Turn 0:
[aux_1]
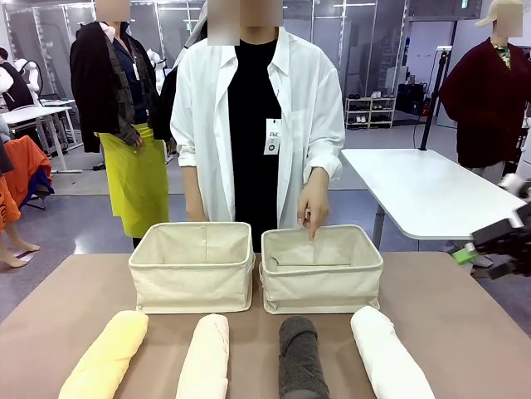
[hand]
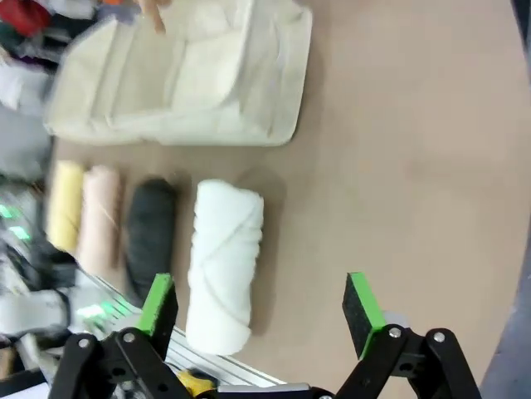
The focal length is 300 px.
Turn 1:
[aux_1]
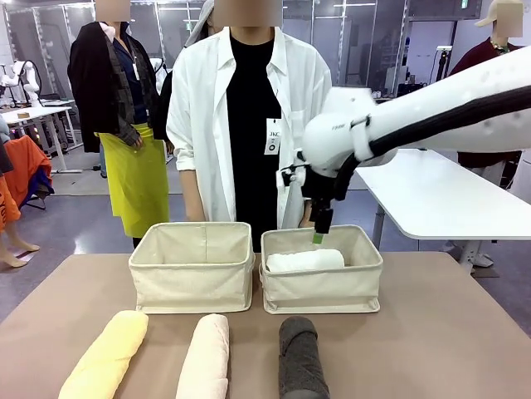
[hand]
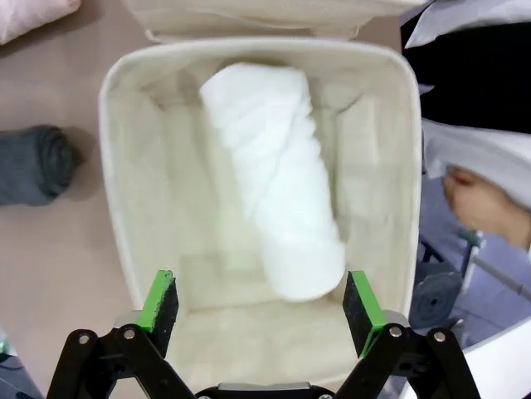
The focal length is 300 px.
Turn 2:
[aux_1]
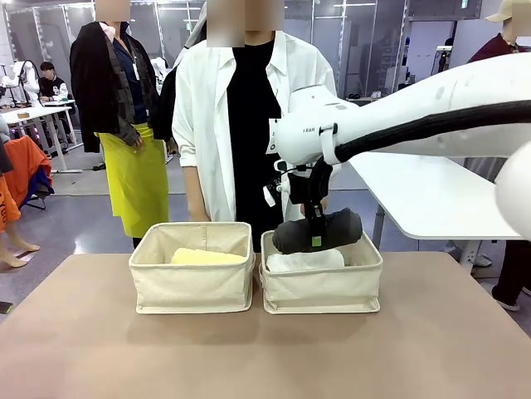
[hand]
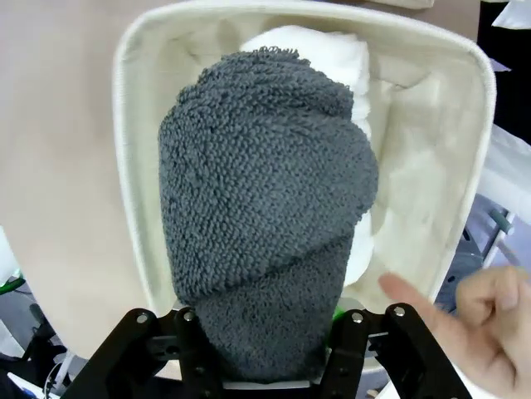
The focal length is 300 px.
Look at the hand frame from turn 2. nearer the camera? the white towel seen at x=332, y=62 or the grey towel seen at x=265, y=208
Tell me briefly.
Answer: The grey towel is nearer.
